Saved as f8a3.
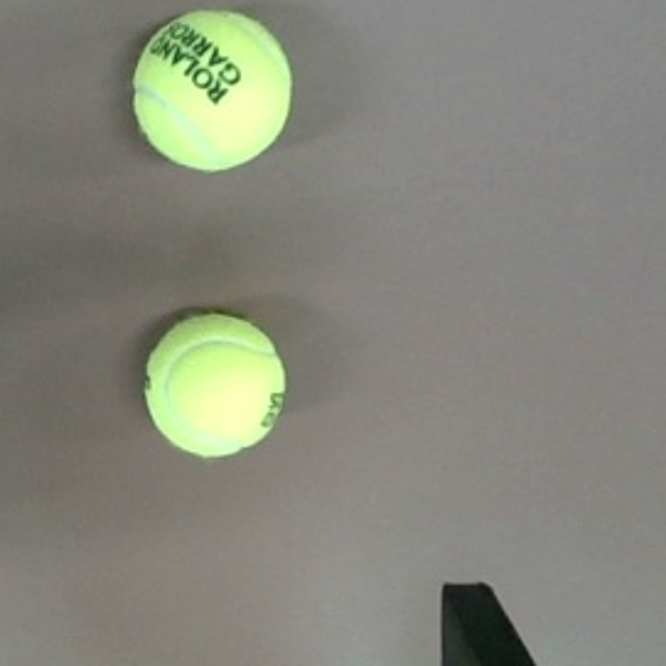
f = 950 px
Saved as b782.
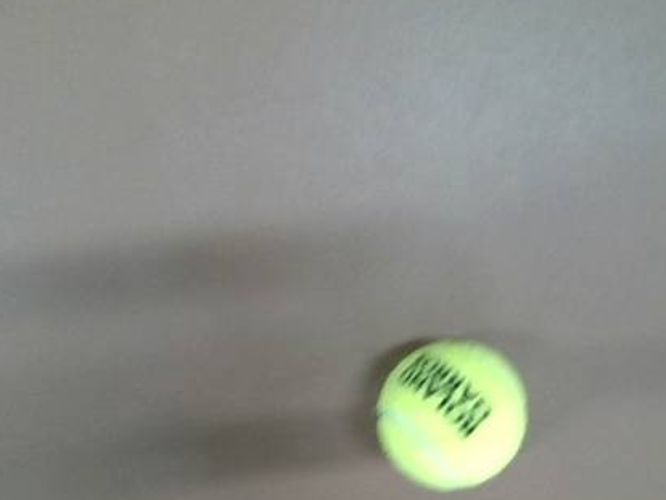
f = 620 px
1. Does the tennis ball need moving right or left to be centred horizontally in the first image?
Right
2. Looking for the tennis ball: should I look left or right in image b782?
Right
